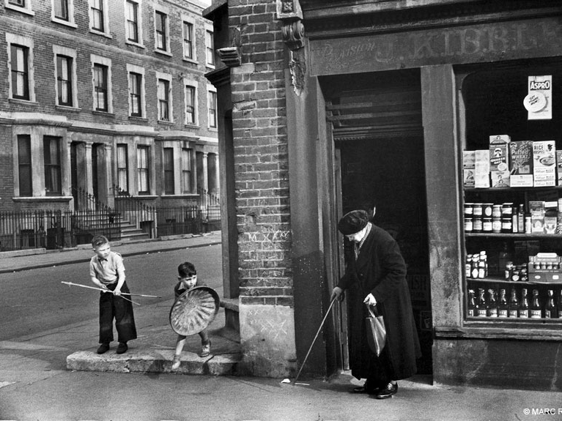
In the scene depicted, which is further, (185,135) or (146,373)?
(185,135)

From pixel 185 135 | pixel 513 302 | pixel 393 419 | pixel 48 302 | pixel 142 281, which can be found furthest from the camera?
pixel 185 135

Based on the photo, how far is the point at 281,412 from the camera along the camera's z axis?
17.8 ft

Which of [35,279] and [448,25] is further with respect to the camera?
[35,279]

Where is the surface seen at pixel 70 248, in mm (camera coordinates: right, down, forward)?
(-8426, 1526, 25377)

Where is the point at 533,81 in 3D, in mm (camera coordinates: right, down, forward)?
(2404, -1230, 6055)

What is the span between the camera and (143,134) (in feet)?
103

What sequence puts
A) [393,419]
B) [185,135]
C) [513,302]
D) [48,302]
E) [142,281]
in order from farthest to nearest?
[185,135]
[142,281]
[48,302]
[513,302]
[393,419]

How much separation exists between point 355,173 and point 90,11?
980 inches

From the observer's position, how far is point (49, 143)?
26622 millimetres

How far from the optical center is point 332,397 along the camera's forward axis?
581 centimetres

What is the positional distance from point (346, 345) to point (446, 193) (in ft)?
6.44

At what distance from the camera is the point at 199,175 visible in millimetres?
36328

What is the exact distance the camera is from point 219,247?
26.6m

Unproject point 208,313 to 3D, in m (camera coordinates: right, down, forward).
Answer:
(-0.79, 1.12, 6.89)

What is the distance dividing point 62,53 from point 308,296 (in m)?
24.0

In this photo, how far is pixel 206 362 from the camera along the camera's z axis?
6.76 m

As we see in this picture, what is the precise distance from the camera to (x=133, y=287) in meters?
14.7

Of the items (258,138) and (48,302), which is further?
(48,302)

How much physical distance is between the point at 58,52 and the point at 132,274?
13883mm

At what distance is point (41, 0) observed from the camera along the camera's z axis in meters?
26.0

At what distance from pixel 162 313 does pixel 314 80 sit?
20.9 feet

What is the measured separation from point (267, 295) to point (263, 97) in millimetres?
2051
